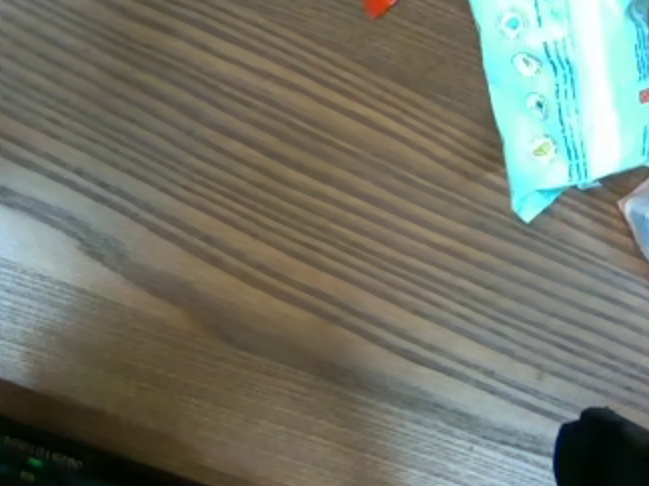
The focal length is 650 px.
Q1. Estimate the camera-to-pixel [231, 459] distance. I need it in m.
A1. 0.351

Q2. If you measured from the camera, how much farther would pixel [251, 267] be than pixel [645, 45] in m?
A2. 0.060

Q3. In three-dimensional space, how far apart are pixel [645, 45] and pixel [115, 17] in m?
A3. 0.217

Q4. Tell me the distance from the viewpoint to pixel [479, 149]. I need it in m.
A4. 0.309

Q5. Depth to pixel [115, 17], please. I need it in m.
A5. 0.274

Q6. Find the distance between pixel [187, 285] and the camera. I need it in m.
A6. 0.318

